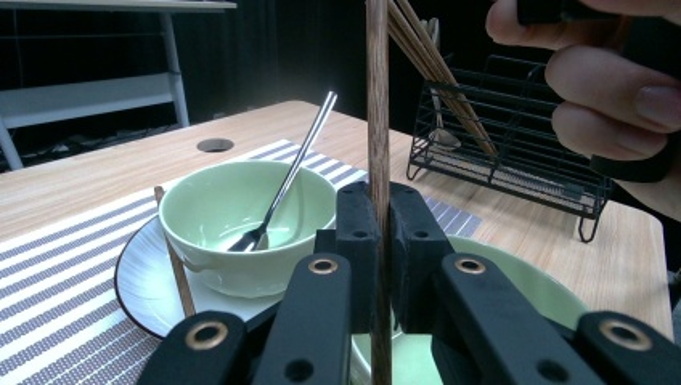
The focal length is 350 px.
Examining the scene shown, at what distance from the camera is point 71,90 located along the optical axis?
1.50 metres

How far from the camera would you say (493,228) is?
14.50 inches

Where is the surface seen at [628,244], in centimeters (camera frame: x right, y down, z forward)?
(30.2, 5.4, 36.4)

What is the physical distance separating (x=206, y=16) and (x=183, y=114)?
62.1 cm

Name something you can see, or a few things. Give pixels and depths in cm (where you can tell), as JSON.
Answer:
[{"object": "green bowl", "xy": [232, 209], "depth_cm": 28.8}, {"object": "metal spoon", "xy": [293, 172], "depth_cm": 28.9}, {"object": "plate", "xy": [145, 281], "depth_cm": 24.8}, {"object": "chopstick", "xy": [378, 121]}]

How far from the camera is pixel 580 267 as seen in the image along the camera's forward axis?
1.068ft

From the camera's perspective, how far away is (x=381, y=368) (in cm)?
9.0

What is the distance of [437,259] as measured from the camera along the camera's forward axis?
3.09 inches

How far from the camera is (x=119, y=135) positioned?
193.7 centimetres

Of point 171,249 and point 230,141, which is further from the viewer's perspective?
point 230,141

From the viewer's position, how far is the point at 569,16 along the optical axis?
0.11 m

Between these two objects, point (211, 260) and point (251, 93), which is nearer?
point (211, 260)

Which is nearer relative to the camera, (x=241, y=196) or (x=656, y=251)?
(x=241, y=196)

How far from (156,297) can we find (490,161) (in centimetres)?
42.5

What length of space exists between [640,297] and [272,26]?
249.0cm

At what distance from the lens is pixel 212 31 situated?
6.814 feet

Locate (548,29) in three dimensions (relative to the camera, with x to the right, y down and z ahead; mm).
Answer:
(81, -64, 136)

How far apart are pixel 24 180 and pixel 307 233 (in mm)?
326
